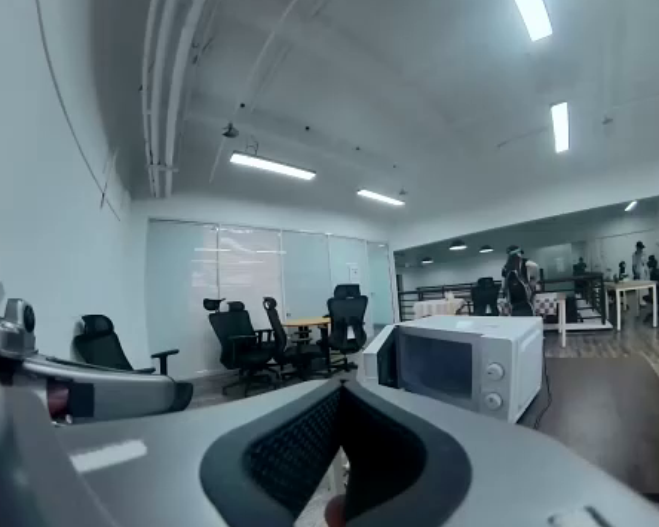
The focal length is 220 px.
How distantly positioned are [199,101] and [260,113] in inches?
33.53

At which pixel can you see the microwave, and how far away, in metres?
(465, 365), 0.529 metres

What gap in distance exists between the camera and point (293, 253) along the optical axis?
4.212 m

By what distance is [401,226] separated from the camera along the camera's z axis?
5759 millimetres

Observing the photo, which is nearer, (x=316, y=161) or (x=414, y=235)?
(x=316, y=161)

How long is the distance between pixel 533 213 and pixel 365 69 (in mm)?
3879

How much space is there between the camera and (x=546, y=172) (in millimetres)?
3032

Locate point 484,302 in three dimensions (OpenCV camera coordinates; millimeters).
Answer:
(2731, 666, 3412)

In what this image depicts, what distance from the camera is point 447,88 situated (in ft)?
7.790

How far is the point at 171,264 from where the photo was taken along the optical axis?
9.903 ft

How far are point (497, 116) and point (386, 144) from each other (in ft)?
6.373

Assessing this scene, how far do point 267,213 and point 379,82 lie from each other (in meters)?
2.770

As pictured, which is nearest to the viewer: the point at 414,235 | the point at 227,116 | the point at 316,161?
the point at 227,116

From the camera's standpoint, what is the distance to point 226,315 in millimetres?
2814

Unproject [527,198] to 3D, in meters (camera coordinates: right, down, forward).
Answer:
(3.807, -1.325, 3.372)

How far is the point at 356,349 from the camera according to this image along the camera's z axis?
265.6 centimetres

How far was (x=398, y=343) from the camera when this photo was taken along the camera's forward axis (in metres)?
0.741

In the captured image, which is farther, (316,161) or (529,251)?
(529,251)
